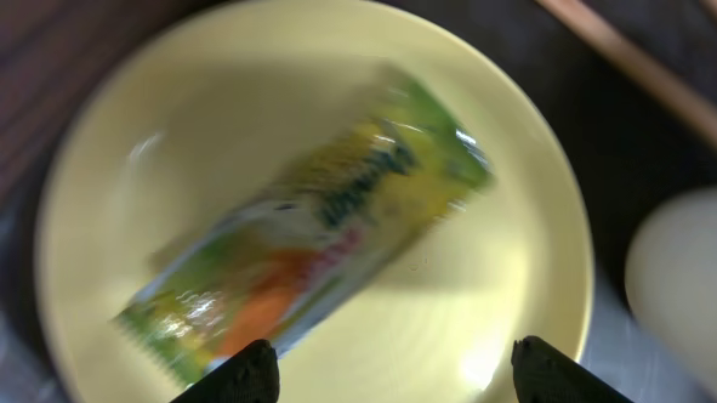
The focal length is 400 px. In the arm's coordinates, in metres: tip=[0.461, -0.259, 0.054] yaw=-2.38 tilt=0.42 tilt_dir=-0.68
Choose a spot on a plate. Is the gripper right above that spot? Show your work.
Plate: at (235, 92)
Going straight down, the gripper lands at: (396, 302)
Error right in the picture: about -0.057 m
Error up in the picture: about 0.076 m
Picture right, in the arm's axes = (cos(yaw), sin(yaw)) = (cos(-2.38), sin(-2.38)) = (-0.724, -0.690)
Picture up, in the arm's axes = (-sin(yaw), cos(yaw)) = (0.690, -0.724)
Move = error right * picture right + error up * picture up = -0.057 * (-0.724, -0.690) + 0.076 * (0.690, -0.724) = (0.094, -0.016) m
Goal = tip + move = (0.461, -0.259) + (0.094, -0.016) = (0.555, -0.275) m
Distance to move = sqrt(0.094^2 + (-0.016)^2) = 0.095 m
Lined up (within 0.02 m)? 0.095 >= 0.02, so no
